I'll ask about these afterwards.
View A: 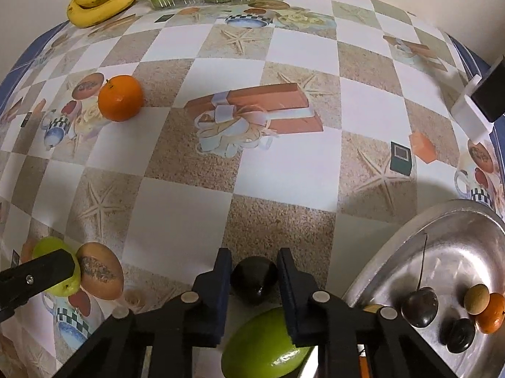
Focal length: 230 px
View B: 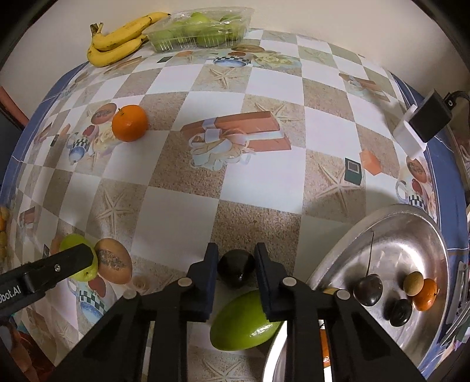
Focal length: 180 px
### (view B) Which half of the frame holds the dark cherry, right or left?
Right

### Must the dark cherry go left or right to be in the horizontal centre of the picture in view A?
Left

